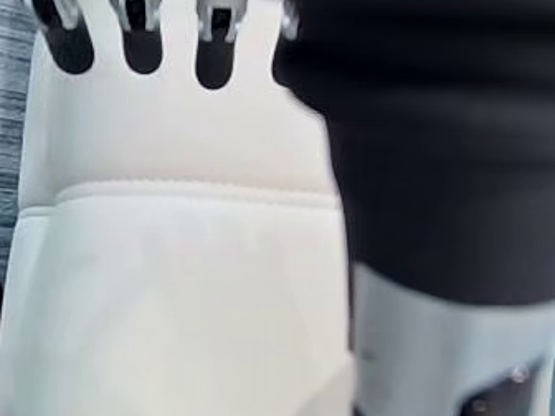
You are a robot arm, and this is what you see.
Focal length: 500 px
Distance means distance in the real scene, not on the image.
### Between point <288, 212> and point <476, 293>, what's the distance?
~22.3 cm

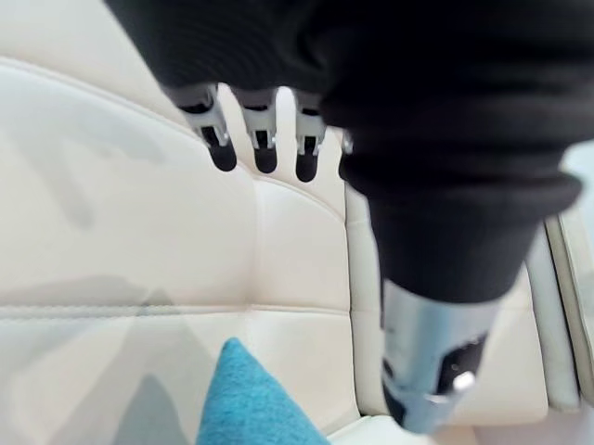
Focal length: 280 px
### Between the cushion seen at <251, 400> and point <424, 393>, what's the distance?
~13.8 cm

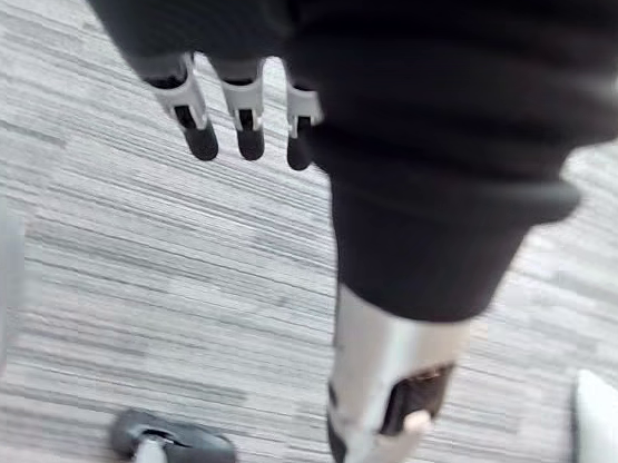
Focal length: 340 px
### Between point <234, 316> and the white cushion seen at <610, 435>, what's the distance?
~76.1 cm

